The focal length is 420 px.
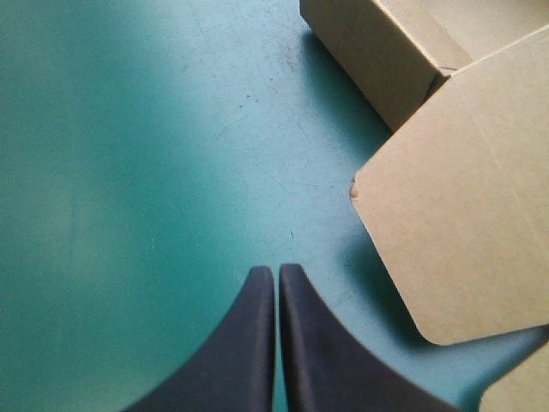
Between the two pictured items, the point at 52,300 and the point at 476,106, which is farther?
the point at 52,300

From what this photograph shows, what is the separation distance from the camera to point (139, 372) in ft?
1.035

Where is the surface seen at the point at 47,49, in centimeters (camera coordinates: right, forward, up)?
(-25.0, 47.9, 15.2)

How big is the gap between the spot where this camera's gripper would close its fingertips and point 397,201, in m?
0.164

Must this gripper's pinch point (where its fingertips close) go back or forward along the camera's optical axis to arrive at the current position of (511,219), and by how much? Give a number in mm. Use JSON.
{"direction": "forward", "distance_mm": 105}

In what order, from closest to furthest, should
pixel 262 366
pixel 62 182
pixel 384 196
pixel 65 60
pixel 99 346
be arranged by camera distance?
pixel 262 366 < pixel 384 196 < pixel 99 346 < pixel 62 182 < pixel 65 60

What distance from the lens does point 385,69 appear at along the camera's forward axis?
1.147ft

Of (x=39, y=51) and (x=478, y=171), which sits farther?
(x=39, y=51)

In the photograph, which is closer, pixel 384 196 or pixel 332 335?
pixel 332 335

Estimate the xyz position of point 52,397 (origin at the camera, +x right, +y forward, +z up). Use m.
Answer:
(-0.160, 0.314, -0.156)

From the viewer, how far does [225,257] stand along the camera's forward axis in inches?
13.73

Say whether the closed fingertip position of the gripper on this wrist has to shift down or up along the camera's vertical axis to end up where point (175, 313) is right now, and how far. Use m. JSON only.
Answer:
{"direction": "down", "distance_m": 0.069}

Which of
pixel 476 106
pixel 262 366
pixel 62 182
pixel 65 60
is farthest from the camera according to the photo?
pixel 65 60

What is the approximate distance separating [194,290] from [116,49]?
288 millimetres

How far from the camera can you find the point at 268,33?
458mm

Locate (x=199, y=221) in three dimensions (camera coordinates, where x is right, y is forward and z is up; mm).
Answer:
(-62, 365, -31)

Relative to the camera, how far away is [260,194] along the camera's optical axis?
37.1 centimetres

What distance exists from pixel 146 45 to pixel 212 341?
44.5cm

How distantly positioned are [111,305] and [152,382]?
69 millimetres

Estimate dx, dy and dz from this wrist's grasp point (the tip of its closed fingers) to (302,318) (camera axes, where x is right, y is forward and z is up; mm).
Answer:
(5, -33, 4)

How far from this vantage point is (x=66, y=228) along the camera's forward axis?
1.231ft

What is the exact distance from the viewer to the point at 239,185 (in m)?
0.377

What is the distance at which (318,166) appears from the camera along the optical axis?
1.242 ft

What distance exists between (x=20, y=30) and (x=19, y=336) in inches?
13.90

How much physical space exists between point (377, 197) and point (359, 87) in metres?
0.166

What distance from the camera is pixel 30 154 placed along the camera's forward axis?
1.364 ft

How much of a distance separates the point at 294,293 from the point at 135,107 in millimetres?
375
